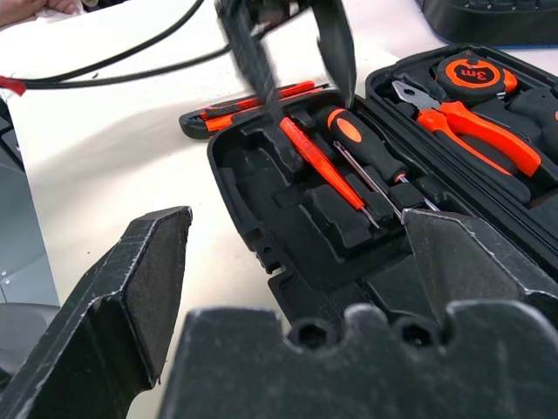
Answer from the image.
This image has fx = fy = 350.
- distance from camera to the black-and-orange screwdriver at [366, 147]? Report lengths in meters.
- around 0.257 m
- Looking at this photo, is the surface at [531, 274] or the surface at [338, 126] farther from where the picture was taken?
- the surface at [338, 126]
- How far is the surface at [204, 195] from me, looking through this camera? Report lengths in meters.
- around 0.267 m
